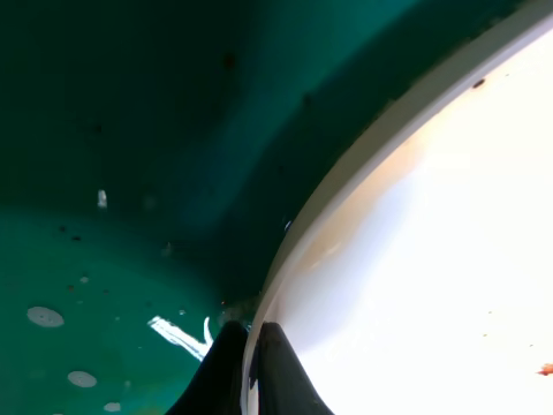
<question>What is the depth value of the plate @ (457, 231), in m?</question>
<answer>The plate @ (457, 231) appears at a camera distance of 0.093 m.</answer>
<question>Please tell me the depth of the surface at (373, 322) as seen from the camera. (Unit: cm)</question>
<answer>From where the picture was taken, the surface at (373, 322) is about 10.8 cm away.</answer>
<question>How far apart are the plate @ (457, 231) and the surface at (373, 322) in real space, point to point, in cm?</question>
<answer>The 3D distance between the plate @ (457, 231) and the surface at (373, 322) comes to 3.5 cm.</answer>
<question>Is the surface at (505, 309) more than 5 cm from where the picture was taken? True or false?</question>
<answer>True</answer>
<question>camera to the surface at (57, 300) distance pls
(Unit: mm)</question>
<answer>The distance between the lens and the surface at (57, 300) is 90 mm.</answer>
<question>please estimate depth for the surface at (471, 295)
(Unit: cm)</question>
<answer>In this image, the depth of the surface at (471, 295) is roughly 10.7 cm.</answer>
